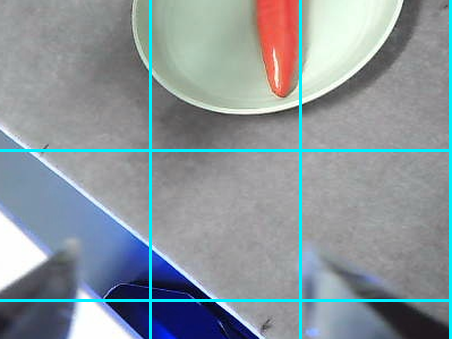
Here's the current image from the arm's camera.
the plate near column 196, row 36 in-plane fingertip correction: 0.3 centimetres to the right, 1.7 centimetres up
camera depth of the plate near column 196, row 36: 40.1 centimetres
